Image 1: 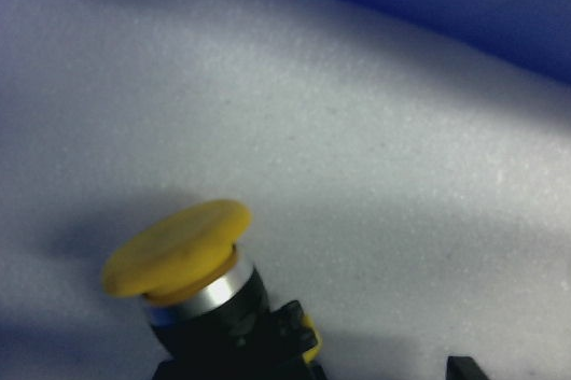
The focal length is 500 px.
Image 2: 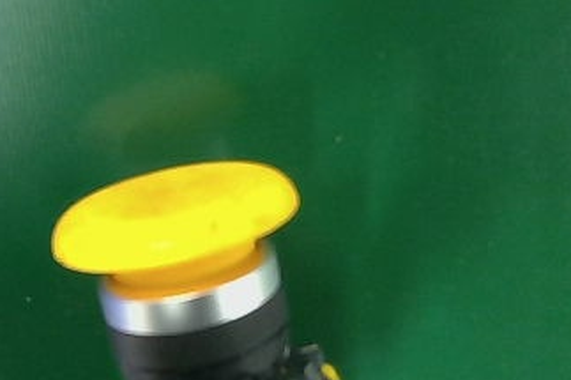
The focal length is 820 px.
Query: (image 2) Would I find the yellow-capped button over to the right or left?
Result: Left.
